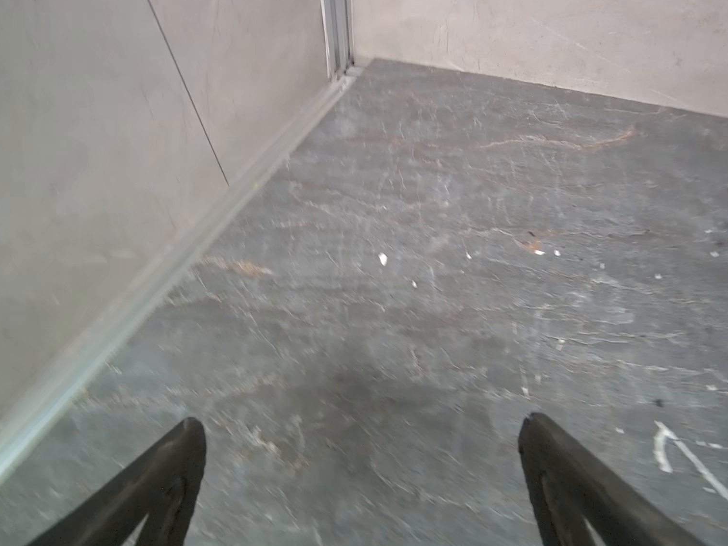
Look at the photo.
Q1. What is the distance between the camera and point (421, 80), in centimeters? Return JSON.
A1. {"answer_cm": 43.2}

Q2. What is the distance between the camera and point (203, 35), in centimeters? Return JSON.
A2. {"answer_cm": 30.7}

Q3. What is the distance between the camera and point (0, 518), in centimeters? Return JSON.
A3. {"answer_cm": 18.7}

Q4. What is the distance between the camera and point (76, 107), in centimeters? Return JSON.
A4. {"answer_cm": 23.7}

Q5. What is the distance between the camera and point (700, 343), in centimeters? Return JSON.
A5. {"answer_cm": 22.2}

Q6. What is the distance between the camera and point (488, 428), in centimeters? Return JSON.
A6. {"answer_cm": 20.1}

